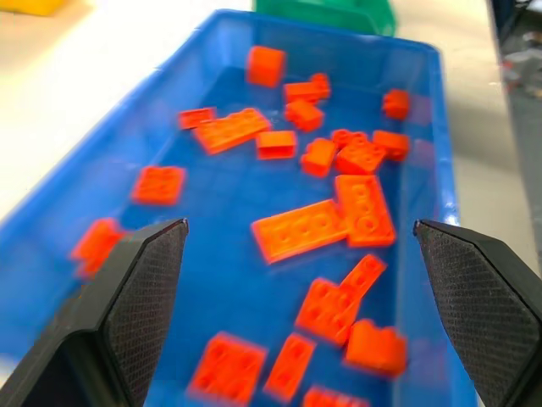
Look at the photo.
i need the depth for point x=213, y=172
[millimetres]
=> Roughly 266 millimetres.
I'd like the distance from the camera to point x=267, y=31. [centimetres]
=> That's 33.4 centimetres.
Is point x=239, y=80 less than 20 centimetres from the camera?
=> nope
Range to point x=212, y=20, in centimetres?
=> Estimated at 32.2 centimetres.
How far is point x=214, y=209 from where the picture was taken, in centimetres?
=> 24.5 centimetres or so.
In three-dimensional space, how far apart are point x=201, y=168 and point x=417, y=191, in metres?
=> Close to 0.163 metres.
